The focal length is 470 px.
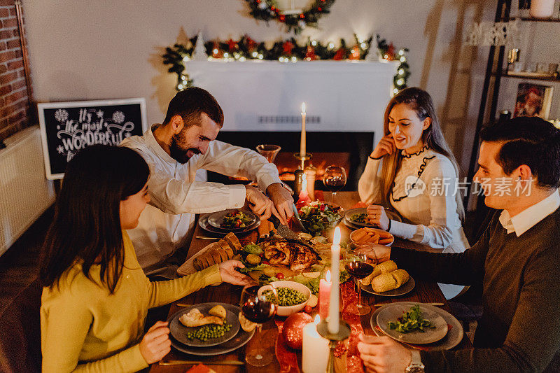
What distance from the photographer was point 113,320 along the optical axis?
1.33 m

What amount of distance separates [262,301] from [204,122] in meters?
1.08

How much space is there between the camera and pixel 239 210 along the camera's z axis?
7.33 ft

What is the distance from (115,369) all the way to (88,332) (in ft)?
0.43

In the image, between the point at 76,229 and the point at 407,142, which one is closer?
the point at 76,229

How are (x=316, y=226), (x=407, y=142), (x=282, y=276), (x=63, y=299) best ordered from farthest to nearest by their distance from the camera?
1. (x=407, y=142)
2. (x=316, y=226)
3. (x=282, y=276)
4. (x=63, y=299)

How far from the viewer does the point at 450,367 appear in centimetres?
119

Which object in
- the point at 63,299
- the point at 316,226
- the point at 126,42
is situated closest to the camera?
the point at 63,299

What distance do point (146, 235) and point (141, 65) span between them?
90.0 inches

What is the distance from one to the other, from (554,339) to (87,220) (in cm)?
125

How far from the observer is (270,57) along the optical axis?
395 centimetres

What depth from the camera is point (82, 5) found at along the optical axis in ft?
12.4

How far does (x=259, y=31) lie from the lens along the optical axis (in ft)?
12.9

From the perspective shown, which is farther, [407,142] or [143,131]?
[143,131]

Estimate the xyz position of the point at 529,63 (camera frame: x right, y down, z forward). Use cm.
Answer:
(200, -99, 379)

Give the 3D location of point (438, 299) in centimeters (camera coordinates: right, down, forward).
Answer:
(51, 36, 151)

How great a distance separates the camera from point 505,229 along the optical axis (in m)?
1.54

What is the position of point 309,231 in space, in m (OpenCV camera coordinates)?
(0.12, 0.19, 1.98)

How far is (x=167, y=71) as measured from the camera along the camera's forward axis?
157 inches

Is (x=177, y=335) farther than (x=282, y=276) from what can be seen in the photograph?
No

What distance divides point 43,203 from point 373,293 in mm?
3323

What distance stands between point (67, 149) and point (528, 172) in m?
3.55

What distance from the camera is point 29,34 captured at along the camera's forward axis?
3.81 metres
